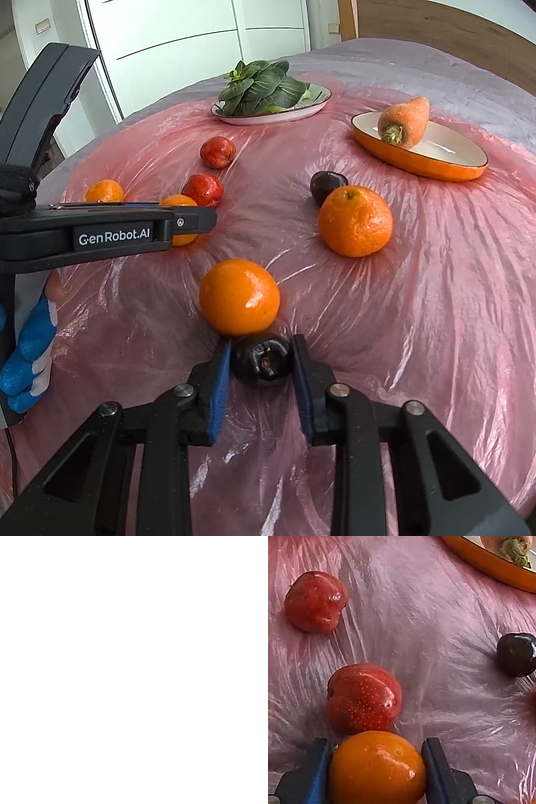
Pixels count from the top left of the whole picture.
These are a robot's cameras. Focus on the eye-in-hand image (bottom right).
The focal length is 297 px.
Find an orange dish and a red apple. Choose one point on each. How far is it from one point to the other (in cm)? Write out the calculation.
Orange dish: pixel (500, 571), depth ≈ 22.0 cm
Red apple: pixel (364, 698), depth ≈ 11.8 cm
Offset in the image plane ≈ 14.4 cm
Depth offset = 22.0 - 11.8 = 10.2 cm
Total distance = sqrt(offset in the image plane^2 + depth offset^2) = sqrt(14.4^2 + 10.2^2) = 17.6 cm
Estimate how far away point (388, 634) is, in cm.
16.2
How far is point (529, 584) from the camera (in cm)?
21.7
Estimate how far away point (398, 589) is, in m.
0.184
